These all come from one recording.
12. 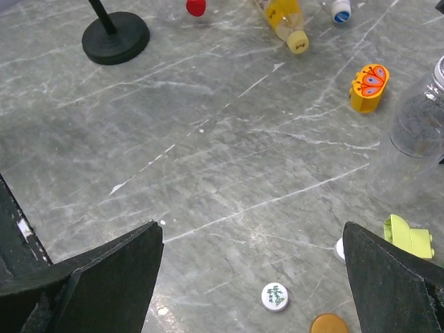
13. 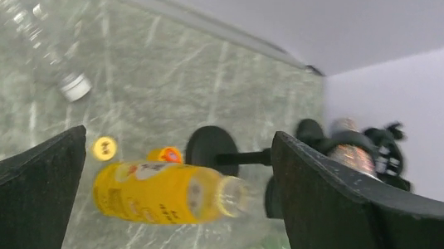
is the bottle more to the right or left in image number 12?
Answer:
right
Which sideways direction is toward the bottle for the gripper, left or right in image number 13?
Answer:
left
